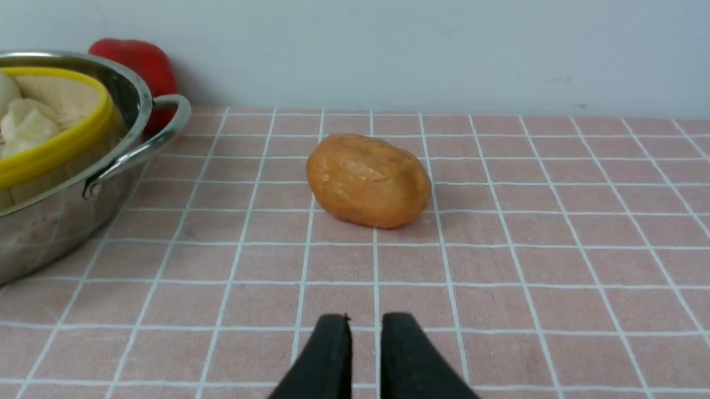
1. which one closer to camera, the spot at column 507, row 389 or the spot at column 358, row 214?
spot at column 507, row 389
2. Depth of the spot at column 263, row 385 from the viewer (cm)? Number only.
28.5
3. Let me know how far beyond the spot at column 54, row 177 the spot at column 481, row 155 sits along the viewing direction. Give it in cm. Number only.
13.7
